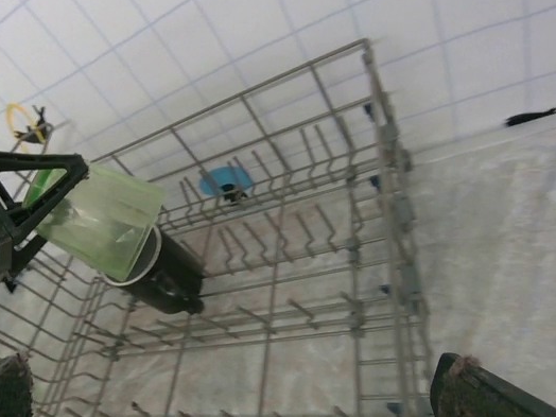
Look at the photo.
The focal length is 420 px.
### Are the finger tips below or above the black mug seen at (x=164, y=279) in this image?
The finger tips appear below the black mug seen at (x=164, y=279) in the image.

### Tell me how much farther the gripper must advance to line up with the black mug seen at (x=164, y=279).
About 29.3 centimetres.

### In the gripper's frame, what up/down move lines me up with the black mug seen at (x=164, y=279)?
It's 16.5 centimetres down.

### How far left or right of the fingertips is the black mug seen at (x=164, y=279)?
Best guess: 6.4 centimetres left.

